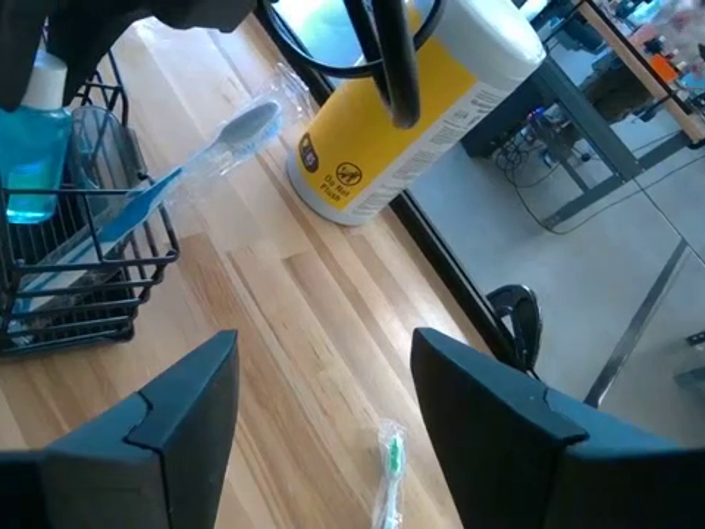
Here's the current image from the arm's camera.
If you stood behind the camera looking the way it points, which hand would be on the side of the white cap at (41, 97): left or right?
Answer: left
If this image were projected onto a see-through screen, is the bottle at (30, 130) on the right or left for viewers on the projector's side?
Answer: left
